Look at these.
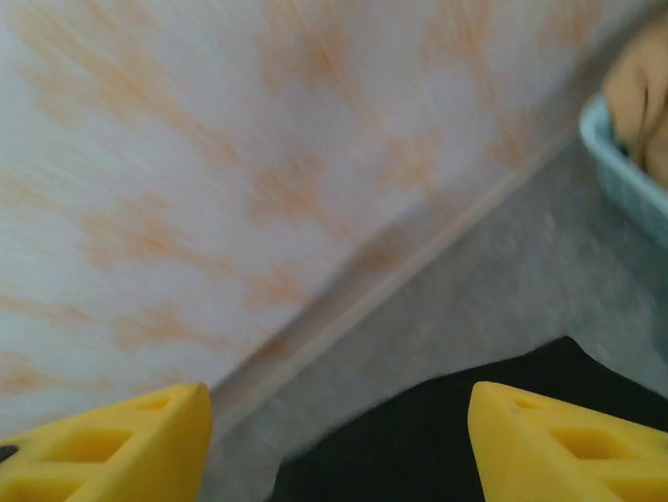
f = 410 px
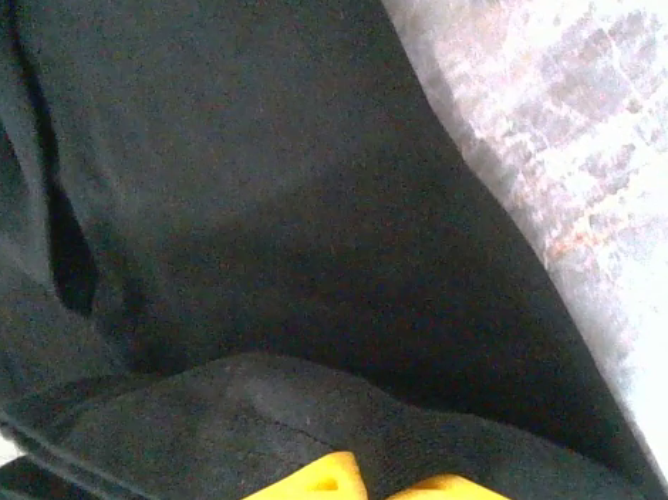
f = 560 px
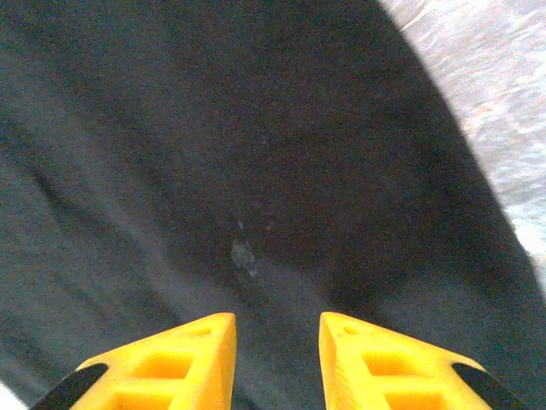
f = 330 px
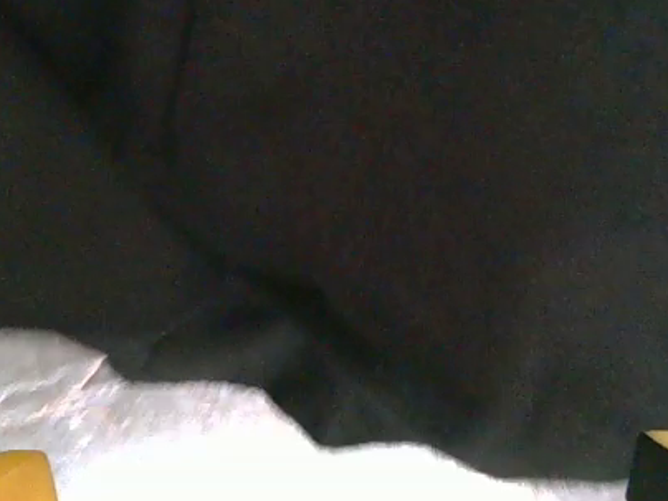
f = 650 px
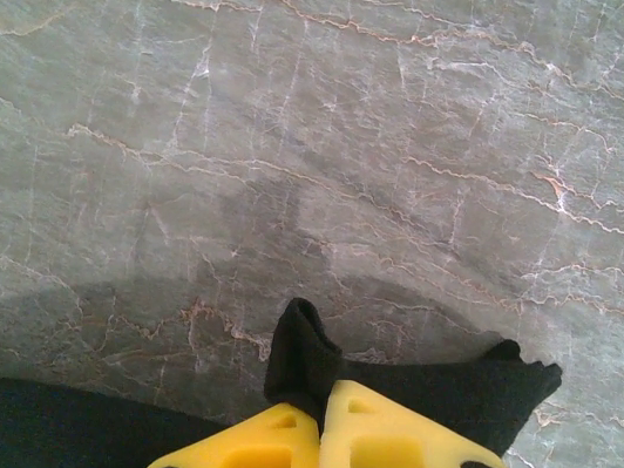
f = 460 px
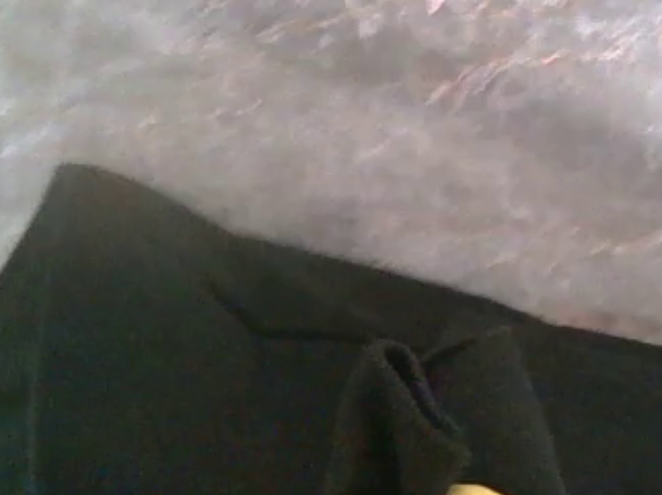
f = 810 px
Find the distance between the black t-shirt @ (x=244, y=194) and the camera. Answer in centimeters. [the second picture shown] 15.4cm
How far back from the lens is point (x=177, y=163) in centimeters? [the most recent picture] 27.6cm
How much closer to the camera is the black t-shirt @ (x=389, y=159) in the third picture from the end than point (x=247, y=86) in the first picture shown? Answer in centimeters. 5.8cm
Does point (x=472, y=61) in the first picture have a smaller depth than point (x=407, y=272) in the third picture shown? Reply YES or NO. NO
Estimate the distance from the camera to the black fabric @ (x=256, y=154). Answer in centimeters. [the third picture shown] 10.8cm
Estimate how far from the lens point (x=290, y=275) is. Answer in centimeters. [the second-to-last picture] 18.1cm
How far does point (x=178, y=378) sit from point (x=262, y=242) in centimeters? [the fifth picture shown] 6.2cm
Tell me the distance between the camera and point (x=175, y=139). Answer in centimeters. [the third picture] 11.3cm
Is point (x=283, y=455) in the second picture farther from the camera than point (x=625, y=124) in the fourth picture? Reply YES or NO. NO
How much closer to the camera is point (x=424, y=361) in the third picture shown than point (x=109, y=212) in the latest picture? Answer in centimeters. 21.0cm
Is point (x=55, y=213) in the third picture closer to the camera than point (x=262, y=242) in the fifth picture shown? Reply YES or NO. YES
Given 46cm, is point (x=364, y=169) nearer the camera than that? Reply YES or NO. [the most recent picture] YES
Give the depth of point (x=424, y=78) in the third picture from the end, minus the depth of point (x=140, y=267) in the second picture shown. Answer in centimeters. -4.3cm
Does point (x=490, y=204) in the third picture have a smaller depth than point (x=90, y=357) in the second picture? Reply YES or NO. YES
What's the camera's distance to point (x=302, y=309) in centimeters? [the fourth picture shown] 14.2cm
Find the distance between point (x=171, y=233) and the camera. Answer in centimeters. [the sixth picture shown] 27.4cm
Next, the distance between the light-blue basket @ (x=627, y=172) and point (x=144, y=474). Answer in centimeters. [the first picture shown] 26.9cm
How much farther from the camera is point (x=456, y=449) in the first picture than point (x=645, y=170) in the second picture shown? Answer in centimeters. 16.5cm
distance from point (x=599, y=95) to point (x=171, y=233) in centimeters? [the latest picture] 15.5cm
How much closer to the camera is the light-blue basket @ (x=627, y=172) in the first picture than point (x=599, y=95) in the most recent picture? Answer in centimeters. 4.6cm
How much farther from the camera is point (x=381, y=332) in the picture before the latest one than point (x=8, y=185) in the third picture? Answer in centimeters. 5.0cm
